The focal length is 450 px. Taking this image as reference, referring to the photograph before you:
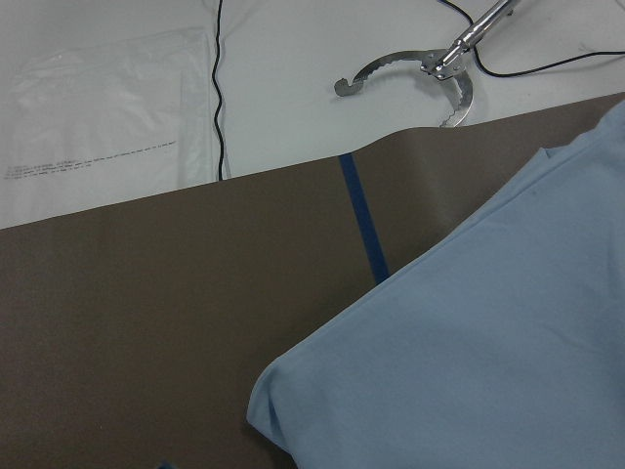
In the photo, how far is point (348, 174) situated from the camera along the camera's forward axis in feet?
1.118

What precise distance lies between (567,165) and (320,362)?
0.221 m

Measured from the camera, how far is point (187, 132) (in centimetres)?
53.8

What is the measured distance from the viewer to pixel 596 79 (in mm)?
513

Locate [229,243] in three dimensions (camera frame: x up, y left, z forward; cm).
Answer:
(-0.5, 5.9, 32.1)

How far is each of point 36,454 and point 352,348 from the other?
0.192 meters

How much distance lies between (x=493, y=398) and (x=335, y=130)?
34.7 centimetres

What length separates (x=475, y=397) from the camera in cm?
24.8

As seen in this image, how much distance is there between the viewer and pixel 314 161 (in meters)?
0.351

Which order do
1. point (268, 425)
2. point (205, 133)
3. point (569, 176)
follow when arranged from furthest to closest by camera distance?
point (205, 133) > point (569, 176) > point (268, 425)

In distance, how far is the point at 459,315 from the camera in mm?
274

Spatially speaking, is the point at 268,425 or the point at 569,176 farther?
the point at 569,176

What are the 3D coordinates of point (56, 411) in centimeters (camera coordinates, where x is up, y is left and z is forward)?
(-10.5, 15.4, 27.2)

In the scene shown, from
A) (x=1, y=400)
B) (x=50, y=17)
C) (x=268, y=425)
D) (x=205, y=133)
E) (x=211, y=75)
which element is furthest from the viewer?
(x=50, y=17)

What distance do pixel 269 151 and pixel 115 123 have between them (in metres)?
0.204

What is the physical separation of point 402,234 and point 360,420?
123 mm

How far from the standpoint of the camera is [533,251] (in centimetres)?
29.0

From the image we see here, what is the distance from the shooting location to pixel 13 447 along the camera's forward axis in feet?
0.865

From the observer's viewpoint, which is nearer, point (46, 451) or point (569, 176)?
point (46, 451)

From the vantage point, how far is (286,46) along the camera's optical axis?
60.5 centimetres

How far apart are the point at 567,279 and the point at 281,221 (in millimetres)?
188

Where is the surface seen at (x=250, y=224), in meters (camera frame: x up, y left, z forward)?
(0.009, 0.045, 0.327)
